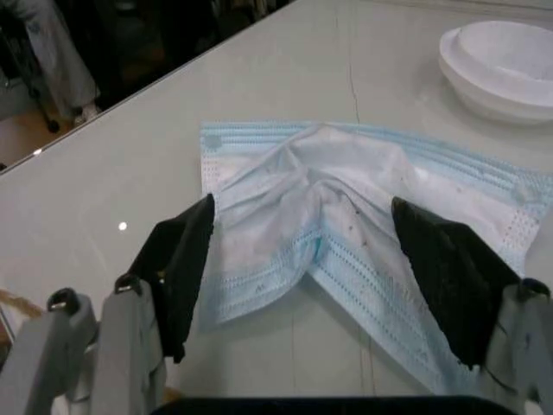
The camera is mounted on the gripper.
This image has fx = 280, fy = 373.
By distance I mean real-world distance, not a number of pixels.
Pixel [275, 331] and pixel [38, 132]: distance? approx. 216.4cm
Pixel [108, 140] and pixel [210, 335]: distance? approx. 13.1cm
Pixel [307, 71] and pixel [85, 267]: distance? approx. 17.8cm
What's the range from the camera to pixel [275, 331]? approx. 10.5cm
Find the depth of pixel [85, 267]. approx. 12.3cm
